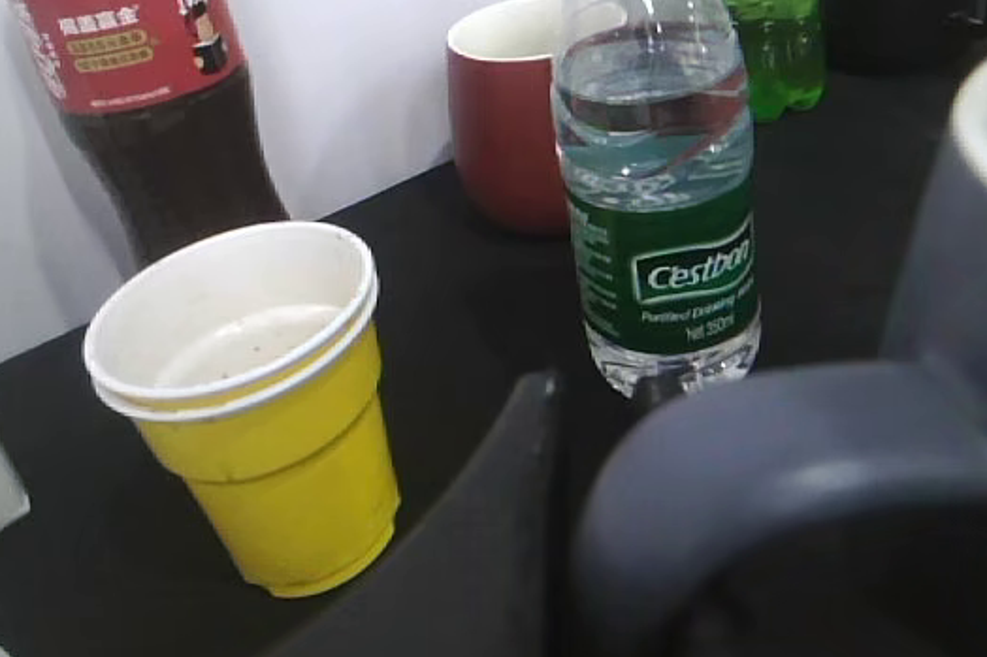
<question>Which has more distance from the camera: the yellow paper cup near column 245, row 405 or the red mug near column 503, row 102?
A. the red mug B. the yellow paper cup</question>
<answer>A</answer>
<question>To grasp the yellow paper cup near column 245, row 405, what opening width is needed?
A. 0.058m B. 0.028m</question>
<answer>A</answer>
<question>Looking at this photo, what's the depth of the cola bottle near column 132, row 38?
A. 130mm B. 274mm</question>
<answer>B</answer>
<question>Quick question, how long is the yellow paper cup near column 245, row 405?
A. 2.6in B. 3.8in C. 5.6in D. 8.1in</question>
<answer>B</answer>
